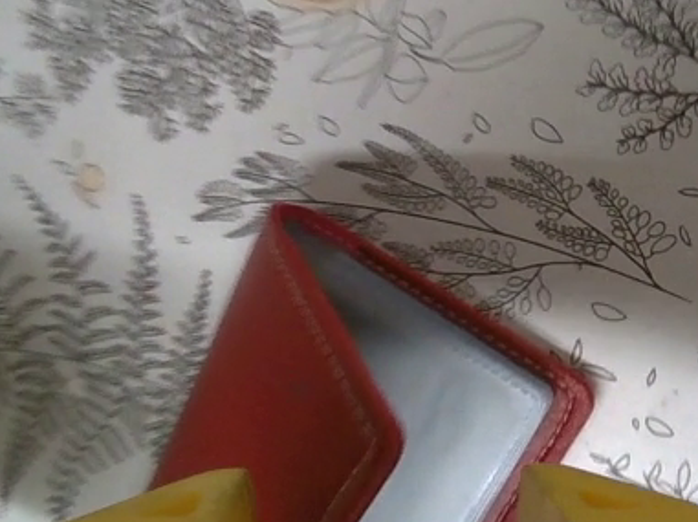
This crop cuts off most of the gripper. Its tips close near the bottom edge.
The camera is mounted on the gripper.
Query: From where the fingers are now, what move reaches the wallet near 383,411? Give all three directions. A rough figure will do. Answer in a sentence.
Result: To bring the fingertips to the wallet near 383,411, the gripper must move 0 centimeters left, 1 centimeter up and 1 centimeter forward.
